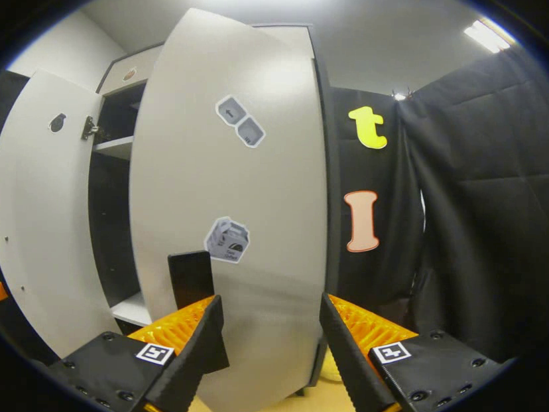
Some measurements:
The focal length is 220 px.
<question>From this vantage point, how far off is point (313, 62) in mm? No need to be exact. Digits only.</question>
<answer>300</answer>
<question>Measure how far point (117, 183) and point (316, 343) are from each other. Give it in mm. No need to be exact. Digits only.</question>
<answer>621</answer>
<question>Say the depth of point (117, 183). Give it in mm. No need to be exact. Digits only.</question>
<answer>447</answer>
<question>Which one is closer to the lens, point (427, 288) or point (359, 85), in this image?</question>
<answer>point (427, 288)</answer>
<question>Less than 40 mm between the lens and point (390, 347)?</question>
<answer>no</answer>
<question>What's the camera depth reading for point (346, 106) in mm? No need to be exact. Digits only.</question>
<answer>934</answer>
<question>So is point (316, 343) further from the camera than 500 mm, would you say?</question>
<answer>no</answer>
